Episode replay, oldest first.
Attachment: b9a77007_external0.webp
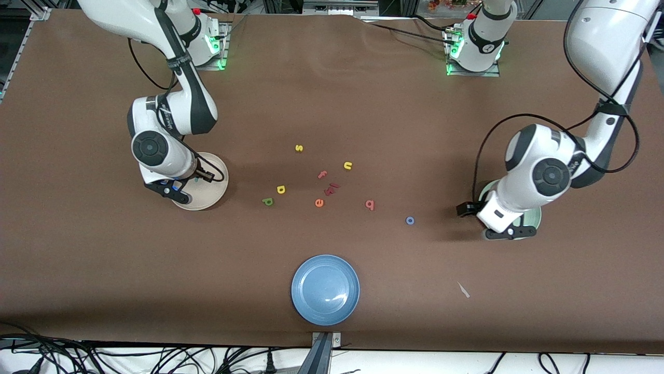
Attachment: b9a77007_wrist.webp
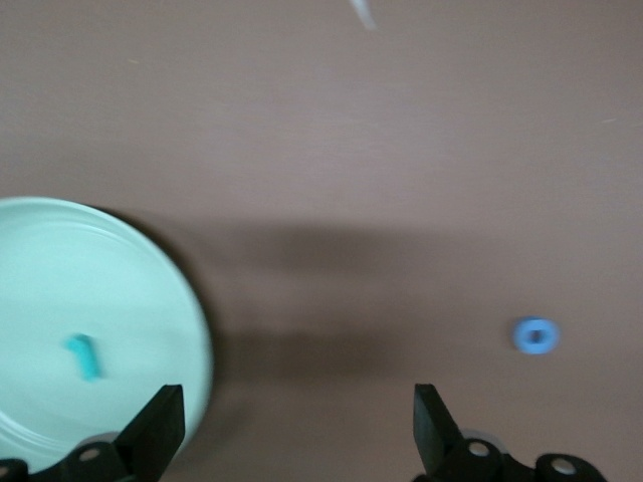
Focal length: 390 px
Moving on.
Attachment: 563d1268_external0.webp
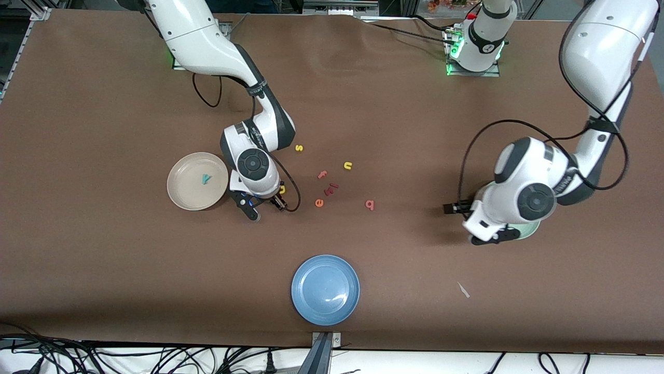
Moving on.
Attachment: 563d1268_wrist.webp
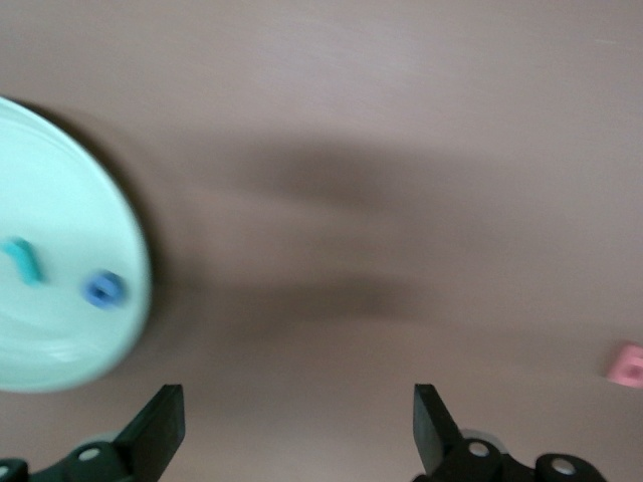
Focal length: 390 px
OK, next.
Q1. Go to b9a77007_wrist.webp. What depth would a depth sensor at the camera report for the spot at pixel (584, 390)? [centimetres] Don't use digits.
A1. twenty-seven centimetres

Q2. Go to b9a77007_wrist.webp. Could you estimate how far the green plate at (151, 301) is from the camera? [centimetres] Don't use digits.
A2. twenty-six centimetres

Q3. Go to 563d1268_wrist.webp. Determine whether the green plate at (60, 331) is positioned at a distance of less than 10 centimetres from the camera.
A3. no

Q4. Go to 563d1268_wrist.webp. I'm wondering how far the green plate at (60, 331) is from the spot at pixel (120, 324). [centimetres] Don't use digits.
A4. five centimetres

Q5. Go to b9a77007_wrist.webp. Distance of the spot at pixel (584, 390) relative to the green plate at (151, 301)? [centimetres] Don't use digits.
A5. thirty-one centimetres

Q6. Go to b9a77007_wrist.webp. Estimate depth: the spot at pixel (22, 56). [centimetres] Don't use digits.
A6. twenty-four centimetres

